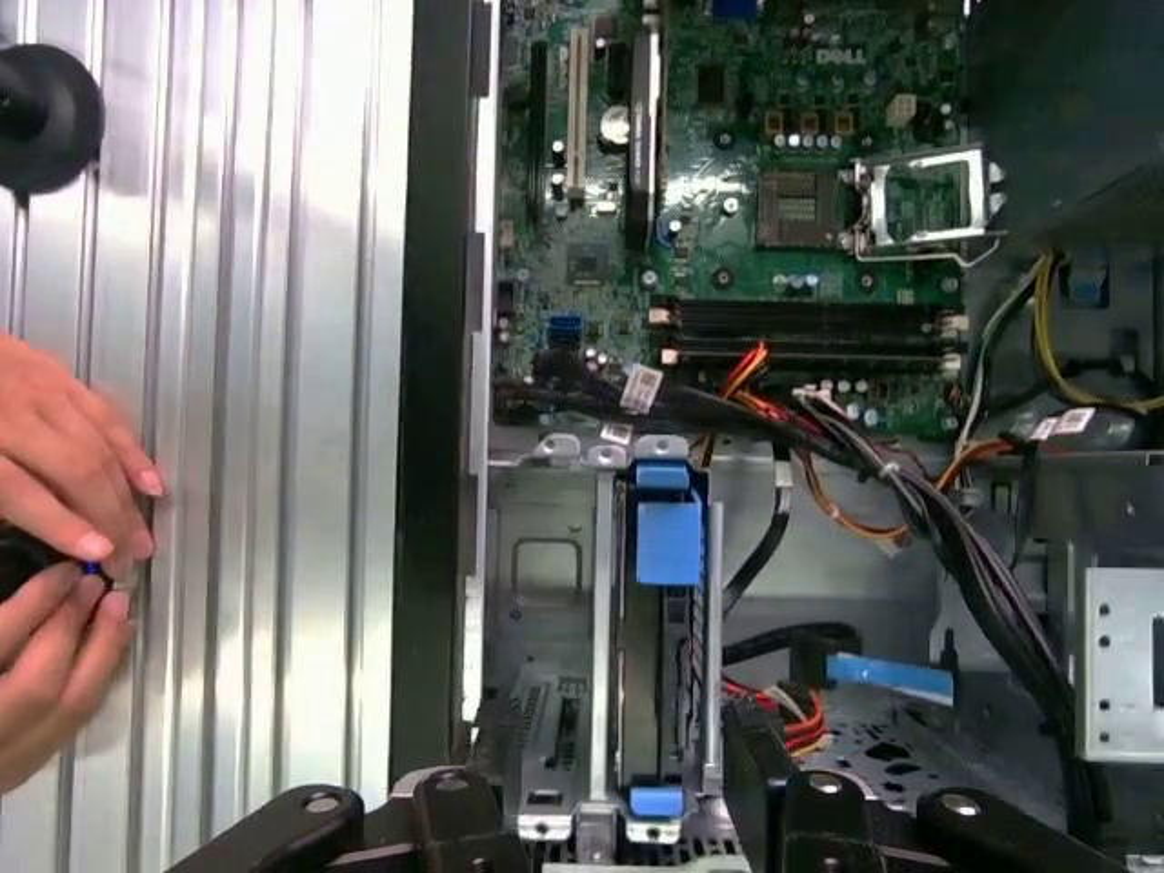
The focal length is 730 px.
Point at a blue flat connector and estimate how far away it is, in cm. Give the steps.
Position in the image: (892, 677)
Opposite edges: (825, 666), (954, 688)
Span in the image = √((954 − 825)² + (688 − 666)²) = 131 px
Physical span ≈ 3.3 cm
Distance from the camera = focal length × physical span ÷ span in the image = 730 × 3.3 ÷ 131 = 18.4 cm
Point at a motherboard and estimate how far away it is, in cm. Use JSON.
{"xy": [764, 108], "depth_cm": 38.0}
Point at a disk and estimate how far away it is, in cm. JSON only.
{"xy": [662, 544], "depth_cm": 23.4}
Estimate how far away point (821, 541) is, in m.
0.39
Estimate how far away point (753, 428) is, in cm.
31.4
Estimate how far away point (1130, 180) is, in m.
0.27
